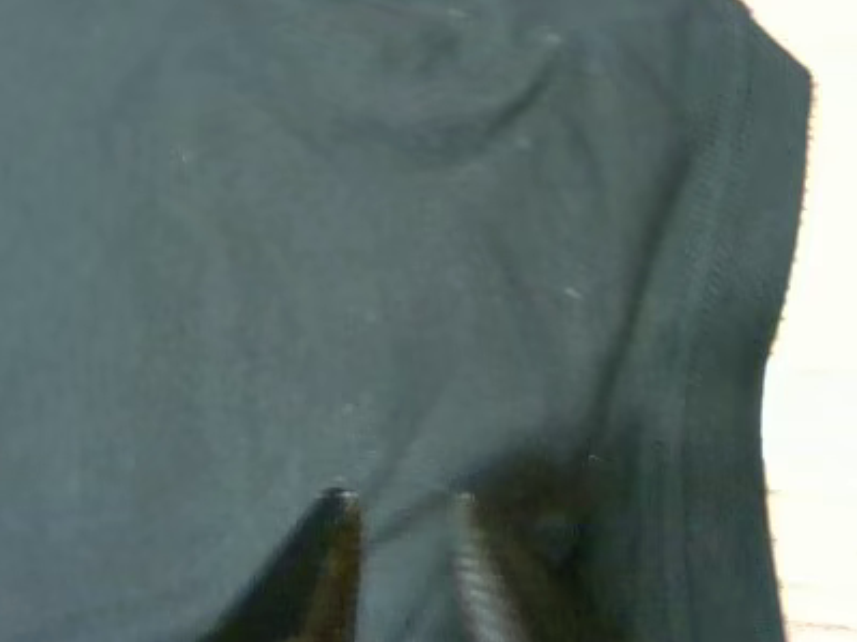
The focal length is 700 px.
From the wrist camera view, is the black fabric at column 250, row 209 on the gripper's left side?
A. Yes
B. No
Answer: A
